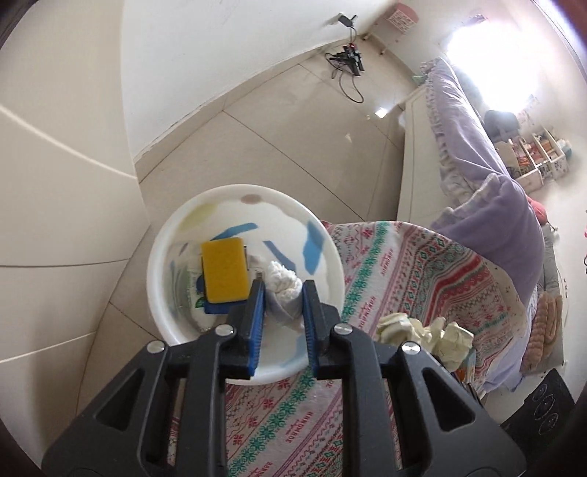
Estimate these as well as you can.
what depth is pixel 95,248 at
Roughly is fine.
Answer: 22cm
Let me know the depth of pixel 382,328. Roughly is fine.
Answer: 13cm
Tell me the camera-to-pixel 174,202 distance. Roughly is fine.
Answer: 47cm
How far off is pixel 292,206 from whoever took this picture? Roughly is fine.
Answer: 23cm
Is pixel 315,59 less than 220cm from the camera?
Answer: Yes
